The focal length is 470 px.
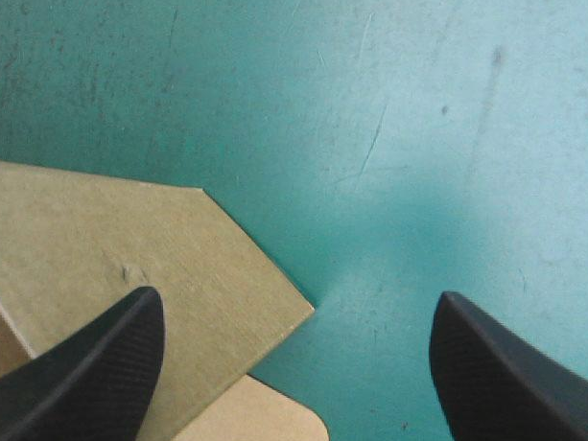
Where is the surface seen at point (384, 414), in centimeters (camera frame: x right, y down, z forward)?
(5.2, 11.1, 28.0)

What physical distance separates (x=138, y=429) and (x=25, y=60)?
310 millimetres

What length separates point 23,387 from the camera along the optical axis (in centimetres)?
7.5

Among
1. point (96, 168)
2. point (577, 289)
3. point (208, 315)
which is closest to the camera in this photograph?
point (208, 315)

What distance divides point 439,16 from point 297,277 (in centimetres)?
16.7

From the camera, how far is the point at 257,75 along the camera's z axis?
0.933 feet

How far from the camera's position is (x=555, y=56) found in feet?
0.792

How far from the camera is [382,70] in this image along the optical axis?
0.869 ft

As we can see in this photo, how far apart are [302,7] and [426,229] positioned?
14.7cm

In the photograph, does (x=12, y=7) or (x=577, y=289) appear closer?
(x=577, y=289)

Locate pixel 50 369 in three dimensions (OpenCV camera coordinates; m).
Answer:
(-0.041, 0.025, 0.081)

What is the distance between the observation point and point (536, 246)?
251mm

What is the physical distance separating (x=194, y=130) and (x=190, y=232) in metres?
0.093

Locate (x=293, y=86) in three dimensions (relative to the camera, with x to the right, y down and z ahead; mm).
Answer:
(-1, -80, 279)

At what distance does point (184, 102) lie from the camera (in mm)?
299

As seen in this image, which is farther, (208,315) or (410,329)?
(410,329)

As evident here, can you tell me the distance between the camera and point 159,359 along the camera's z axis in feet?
0.395

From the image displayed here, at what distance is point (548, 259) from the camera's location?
25.0cm

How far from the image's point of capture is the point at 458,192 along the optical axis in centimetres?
25.9

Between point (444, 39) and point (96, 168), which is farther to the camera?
point (96, 168)

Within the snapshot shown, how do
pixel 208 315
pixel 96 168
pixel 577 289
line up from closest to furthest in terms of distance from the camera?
pixel 208 315, pixel 577 289, pixel 96 168

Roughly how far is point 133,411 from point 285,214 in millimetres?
189

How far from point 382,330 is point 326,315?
33mm
